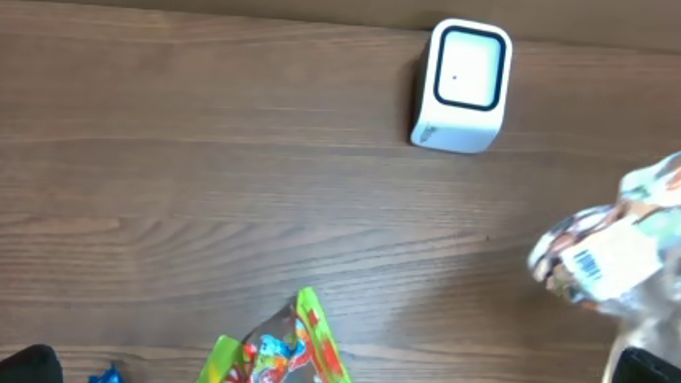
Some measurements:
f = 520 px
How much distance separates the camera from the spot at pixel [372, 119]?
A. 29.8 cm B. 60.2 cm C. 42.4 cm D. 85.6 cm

B

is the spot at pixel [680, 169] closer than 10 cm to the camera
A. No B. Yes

A

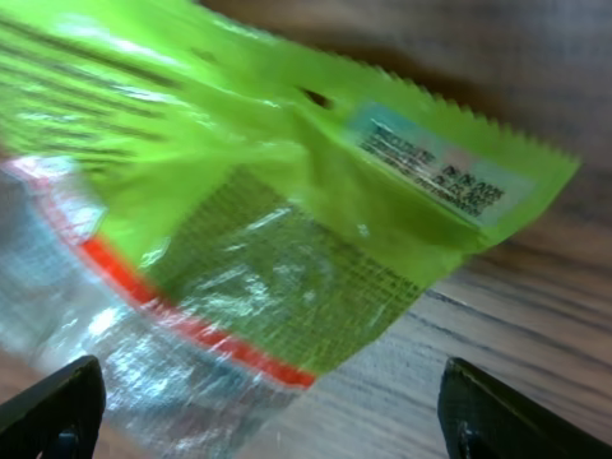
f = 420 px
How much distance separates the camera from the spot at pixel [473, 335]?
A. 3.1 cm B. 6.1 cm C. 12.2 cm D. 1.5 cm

C

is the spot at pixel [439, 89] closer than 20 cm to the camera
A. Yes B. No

A

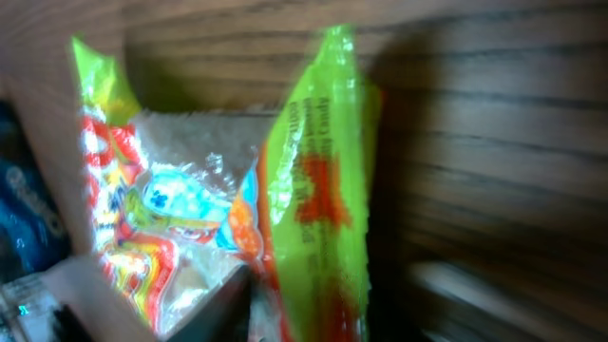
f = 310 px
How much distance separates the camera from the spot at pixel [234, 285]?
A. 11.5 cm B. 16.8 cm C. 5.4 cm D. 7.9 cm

D

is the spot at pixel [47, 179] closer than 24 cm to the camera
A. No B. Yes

A

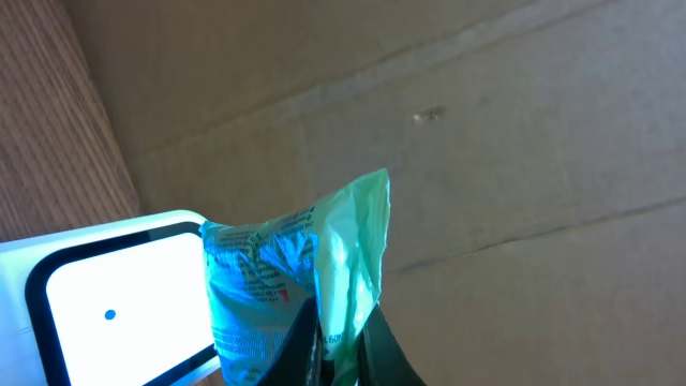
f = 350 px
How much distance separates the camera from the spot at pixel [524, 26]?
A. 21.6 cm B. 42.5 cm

A

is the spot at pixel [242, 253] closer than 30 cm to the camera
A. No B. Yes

B

